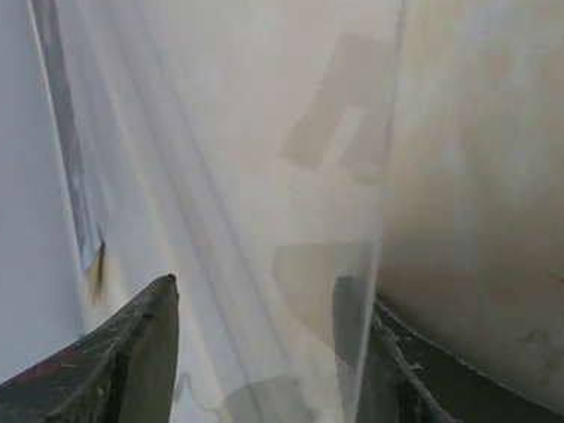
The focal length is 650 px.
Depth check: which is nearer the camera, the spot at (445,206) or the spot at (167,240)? the spot at (445,206)
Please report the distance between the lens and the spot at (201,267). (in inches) approx. 10.5 inches
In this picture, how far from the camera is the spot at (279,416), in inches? approx. 8.2 inches
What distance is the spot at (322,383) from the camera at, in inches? approx. 6.8 inches
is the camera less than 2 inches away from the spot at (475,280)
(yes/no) no
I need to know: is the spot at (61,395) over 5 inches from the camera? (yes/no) no
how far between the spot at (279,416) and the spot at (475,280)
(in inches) approx. 4.6 inches
